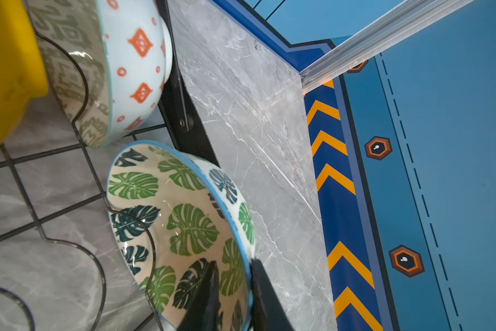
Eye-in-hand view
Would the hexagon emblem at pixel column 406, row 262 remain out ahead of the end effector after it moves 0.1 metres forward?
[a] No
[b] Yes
b
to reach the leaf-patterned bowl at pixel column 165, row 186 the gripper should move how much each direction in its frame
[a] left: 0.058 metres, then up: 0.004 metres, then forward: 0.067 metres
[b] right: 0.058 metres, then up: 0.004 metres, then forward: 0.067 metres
a
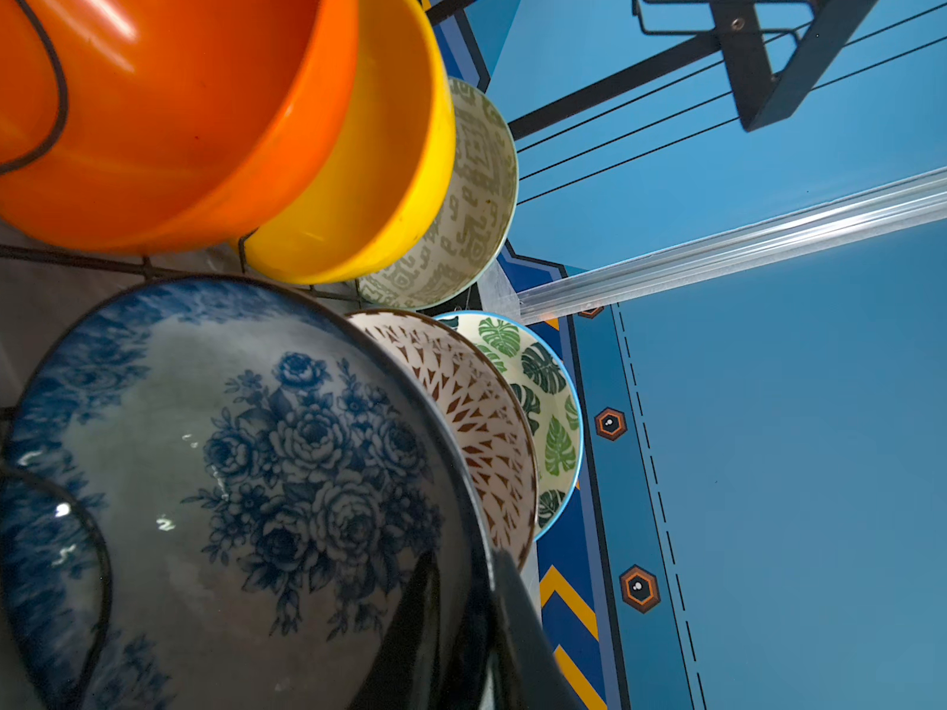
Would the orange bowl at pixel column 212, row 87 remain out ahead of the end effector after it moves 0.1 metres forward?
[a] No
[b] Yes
a
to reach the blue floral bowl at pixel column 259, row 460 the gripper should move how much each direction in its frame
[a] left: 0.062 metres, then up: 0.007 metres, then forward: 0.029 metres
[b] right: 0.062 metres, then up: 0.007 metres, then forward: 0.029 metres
a
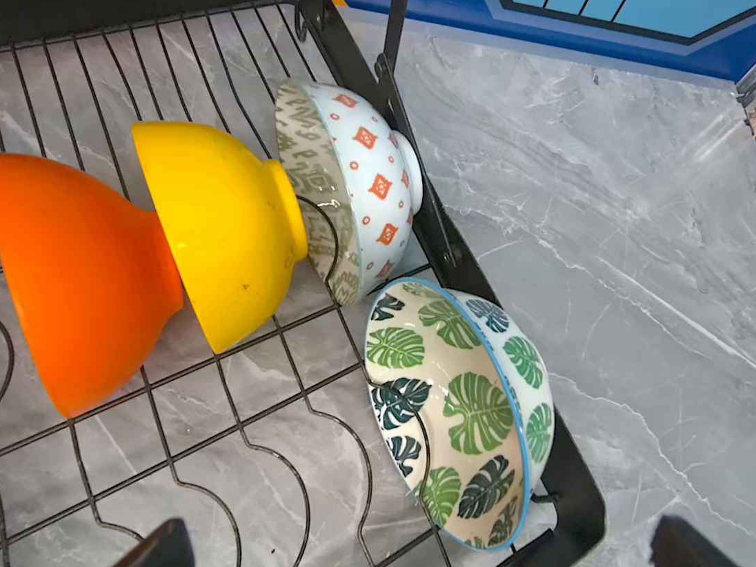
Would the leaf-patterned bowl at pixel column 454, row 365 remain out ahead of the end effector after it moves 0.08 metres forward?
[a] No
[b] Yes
b
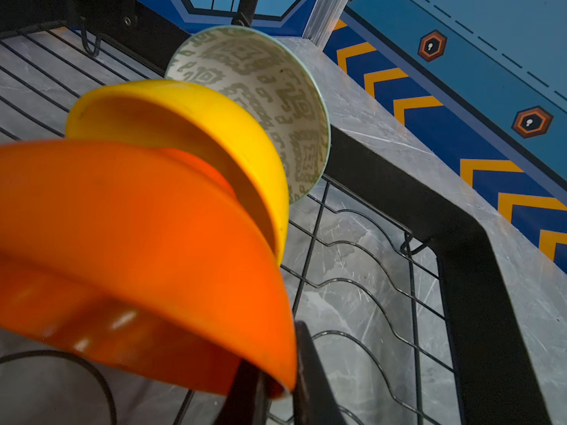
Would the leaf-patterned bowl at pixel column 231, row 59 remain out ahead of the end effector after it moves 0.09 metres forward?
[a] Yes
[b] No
a
